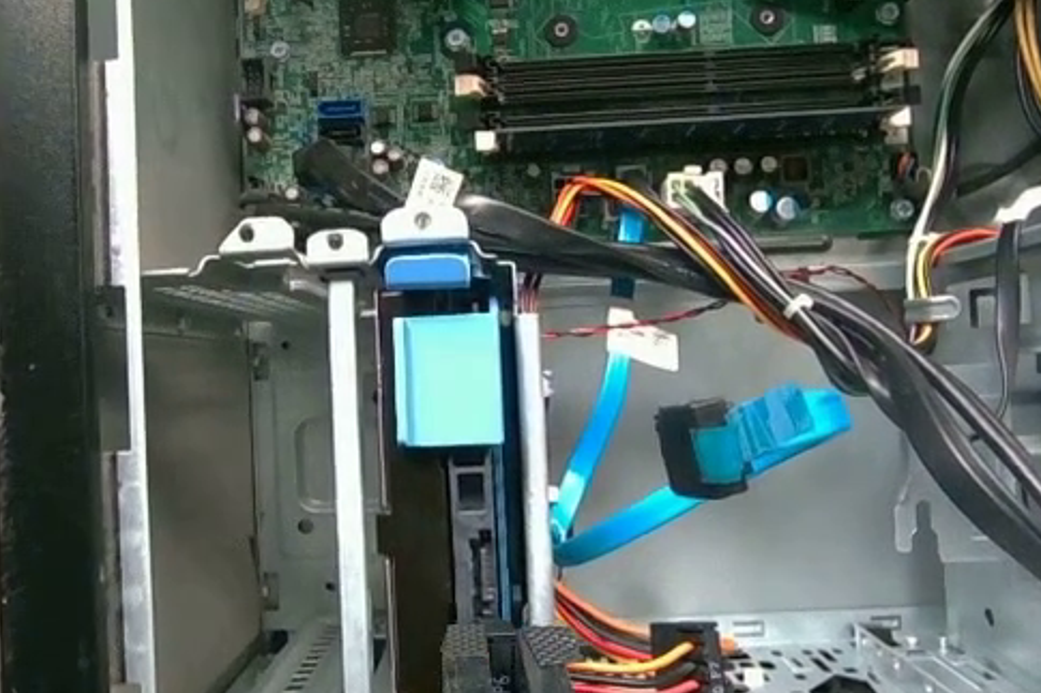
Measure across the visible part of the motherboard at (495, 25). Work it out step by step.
Real size ~ 24.4 cm
Endpoints: (241, 25), (904, 25)
Size in pixels = 904 - 241 = 663 px
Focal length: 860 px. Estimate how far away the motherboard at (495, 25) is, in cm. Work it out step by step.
Distance from the camera = focal length * real size / size in pixels = 860 * 24.4 / 663 = 31.7 cm
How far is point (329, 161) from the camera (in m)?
0.26
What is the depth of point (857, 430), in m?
0.32
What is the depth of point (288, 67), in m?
0.32
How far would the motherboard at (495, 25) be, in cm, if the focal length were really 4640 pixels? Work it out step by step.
Distance from the camera = focal length * real size / size in pixels = 4640 * 24.4 / 663 = 170.8 cm
